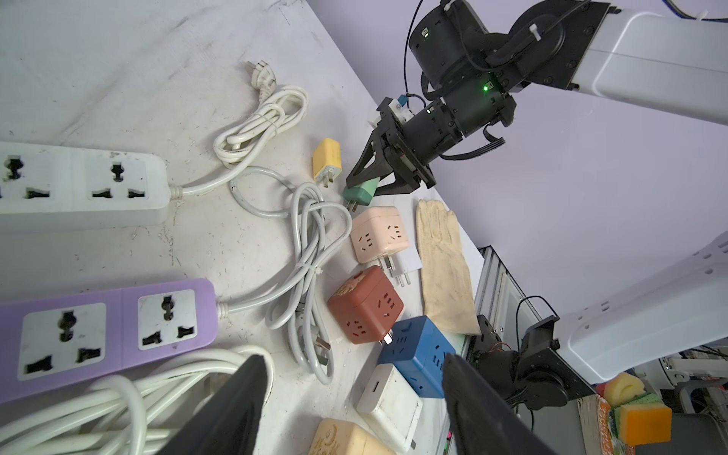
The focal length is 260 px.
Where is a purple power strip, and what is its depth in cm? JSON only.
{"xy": [94, 351], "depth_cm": 15.2}
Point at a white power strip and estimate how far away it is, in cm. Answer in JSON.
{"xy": [66, 188], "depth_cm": 17.5}
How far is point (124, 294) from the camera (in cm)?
17.0
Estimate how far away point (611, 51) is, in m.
0.212
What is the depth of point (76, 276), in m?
0.181
